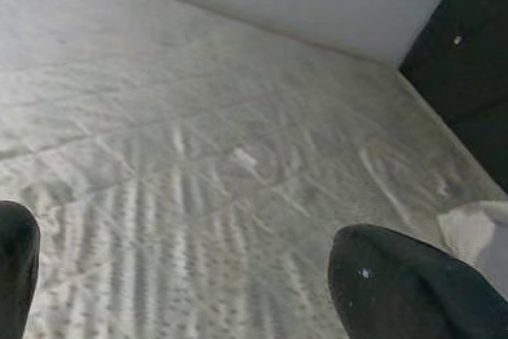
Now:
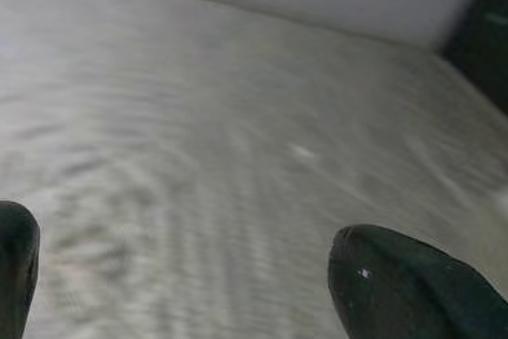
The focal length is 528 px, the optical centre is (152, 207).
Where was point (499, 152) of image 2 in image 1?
[449, 172]
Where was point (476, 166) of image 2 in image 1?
[424, 185]
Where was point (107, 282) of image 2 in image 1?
hidden
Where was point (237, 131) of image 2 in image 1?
[181, 132]
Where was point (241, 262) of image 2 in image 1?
[163, 269]
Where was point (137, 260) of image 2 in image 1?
[48, 261]
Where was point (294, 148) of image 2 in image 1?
[239, 153]
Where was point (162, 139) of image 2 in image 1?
[98, 134]
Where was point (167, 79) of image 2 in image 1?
[114, 73]
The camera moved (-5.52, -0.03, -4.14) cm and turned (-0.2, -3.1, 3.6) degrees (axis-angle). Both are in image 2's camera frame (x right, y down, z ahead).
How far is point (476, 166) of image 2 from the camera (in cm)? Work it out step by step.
Same point in image 1: (424, 185)
Lens distortion: small
With the camera's turn undone = (424, 185) rotated by (0.2, 3.1, -3.6) degrees = (459, 164)
Parallax in x = 459 − 476 = -17 px
Pixels from centre = 459 − 152 = 307 px
Depth = (focal length × move right − pixels from centre × move ahead) ÷ parallax = (528 × (-5.52) − 307 × (-4.14)) ÷ (-17) = (-2914.56 − (-1270.98)) ÷ (-17) = -1643.58 ÷ (-17) = 96.7 cm
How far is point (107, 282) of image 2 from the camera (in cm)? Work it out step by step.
Same point in image 1: hidden, so can't triangulate
Depth ≈ 54.5 cm
